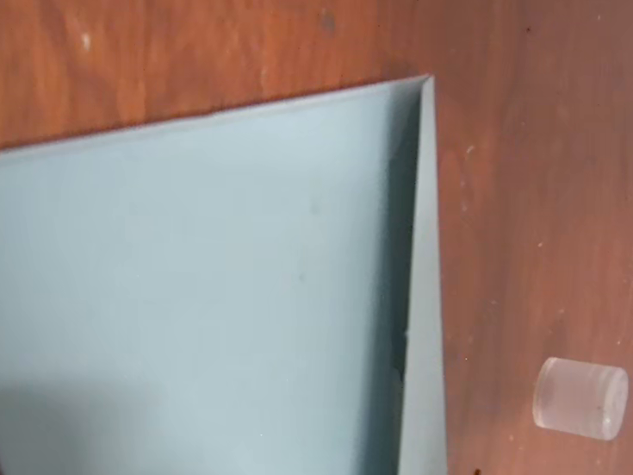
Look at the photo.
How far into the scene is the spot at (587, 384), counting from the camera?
Roughly 221 millimetres

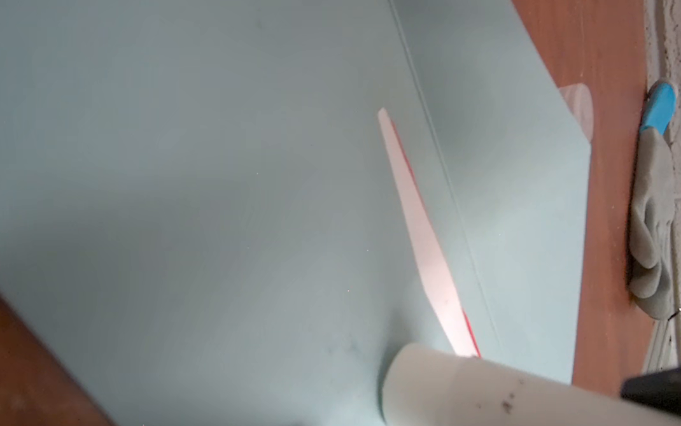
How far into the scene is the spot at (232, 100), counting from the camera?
Roughly 86 millimetres

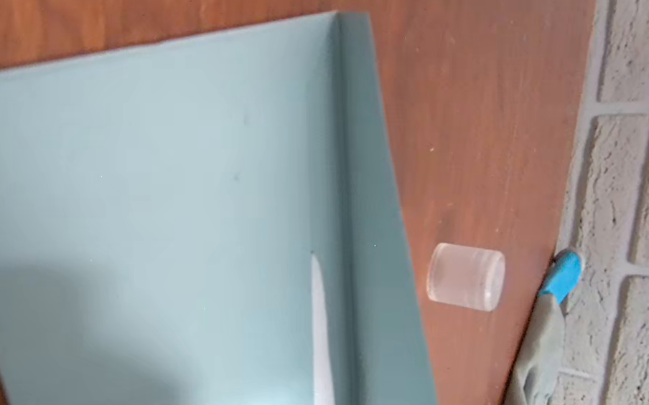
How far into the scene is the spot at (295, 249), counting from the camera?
Roughly 135 millimetres

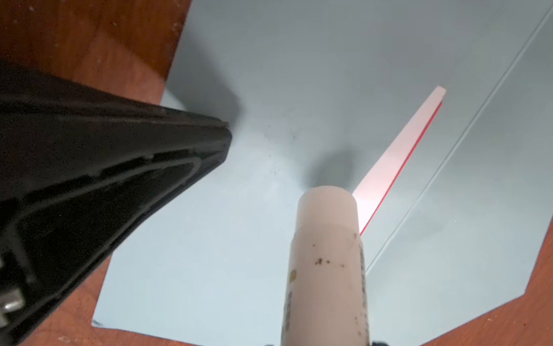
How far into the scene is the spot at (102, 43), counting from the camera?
Roughly 117 millimetres

